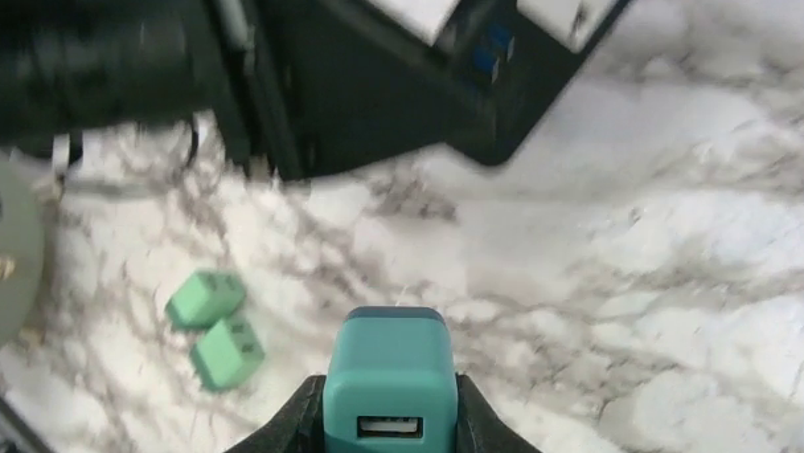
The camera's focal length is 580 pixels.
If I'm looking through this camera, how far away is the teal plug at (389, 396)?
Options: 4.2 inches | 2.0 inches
4.2 inches
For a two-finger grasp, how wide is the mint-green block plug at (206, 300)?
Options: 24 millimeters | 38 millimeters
38 millimeters
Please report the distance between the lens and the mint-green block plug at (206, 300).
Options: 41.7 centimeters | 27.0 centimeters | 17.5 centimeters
41.7 centimeters
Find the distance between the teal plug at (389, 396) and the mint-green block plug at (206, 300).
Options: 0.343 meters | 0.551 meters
0.343 meters
